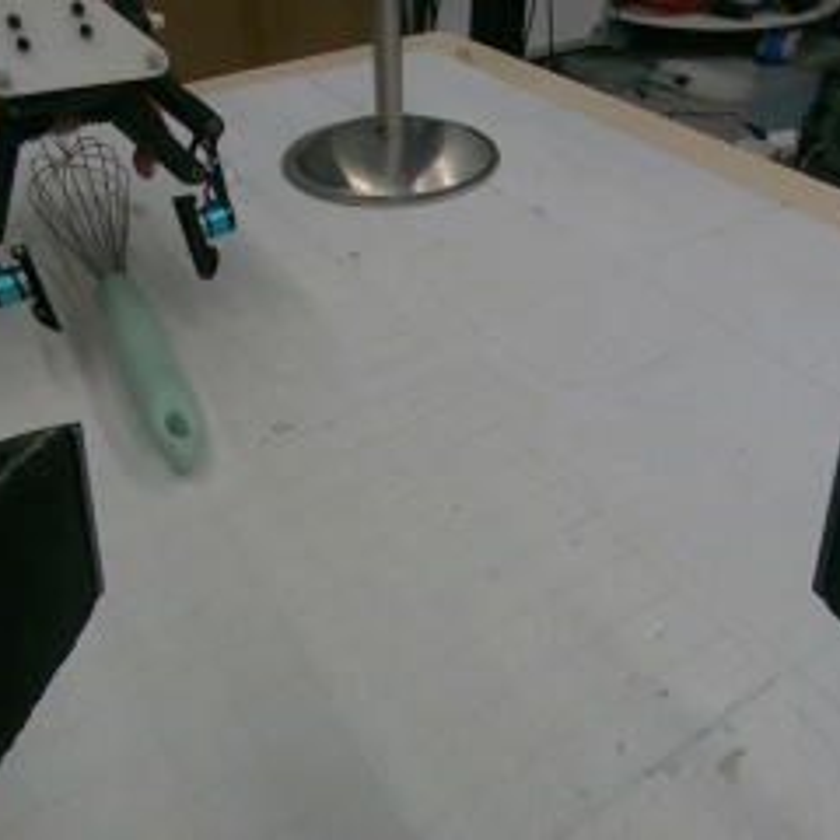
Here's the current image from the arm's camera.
Look at the pale green handle. Is the whisk closer to the camera than that, or farther? farther
Is the pale green handle narrow enough to fit between gripper fingers opened all the way to 1 cm? no
In which horizontal direction must the whisk be translated to be centred in the frame? right
